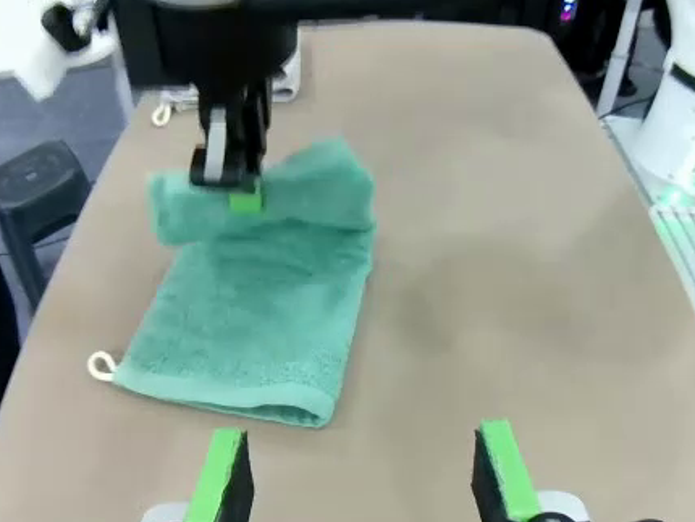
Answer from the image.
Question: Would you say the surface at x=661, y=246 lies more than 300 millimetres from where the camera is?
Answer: Yes

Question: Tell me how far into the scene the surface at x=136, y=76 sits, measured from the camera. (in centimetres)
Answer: Approx. 29.4 centimetres

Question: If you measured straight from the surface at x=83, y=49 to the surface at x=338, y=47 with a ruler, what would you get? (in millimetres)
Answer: Approx. 581 millimetres

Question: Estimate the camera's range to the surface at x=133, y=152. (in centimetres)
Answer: Approx. 64.8 centimetres

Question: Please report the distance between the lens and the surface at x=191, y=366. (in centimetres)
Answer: Approx. 43.8 centimetres

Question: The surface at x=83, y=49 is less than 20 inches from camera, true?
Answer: Yes

